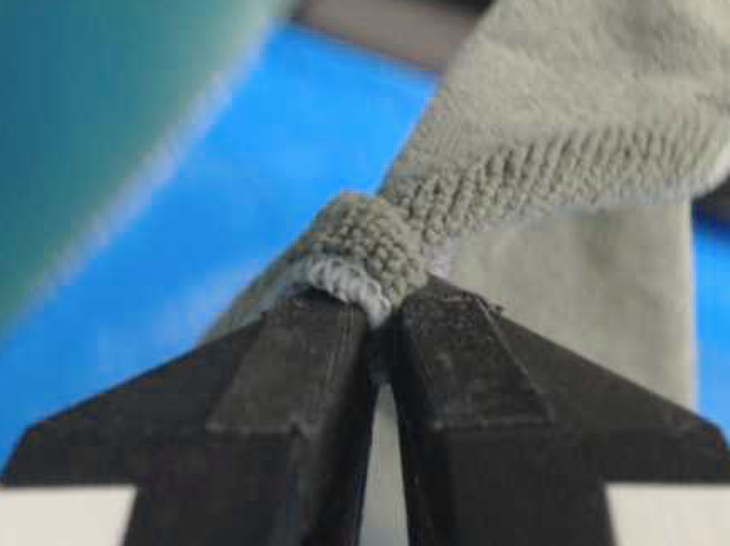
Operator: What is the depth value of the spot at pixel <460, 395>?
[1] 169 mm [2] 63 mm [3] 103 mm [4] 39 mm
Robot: [3] 103 mm
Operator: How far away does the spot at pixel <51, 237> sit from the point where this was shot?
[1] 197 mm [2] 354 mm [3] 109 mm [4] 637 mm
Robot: [4] 637 mm
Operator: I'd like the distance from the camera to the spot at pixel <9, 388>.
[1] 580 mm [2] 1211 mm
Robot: [1] 580 mm
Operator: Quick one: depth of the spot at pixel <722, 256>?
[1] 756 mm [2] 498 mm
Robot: [1] 756 mm
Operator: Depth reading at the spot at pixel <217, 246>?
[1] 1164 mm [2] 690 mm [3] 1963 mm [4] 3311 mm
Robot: [2] 690 mm
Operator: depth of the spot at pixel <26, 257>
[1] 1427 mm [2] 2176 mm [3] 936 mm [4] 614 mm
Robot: [4] 614 mm
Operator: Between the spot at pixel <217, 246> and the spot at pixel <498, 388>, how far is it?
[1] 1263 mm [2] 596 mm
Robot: [2] 596 mm
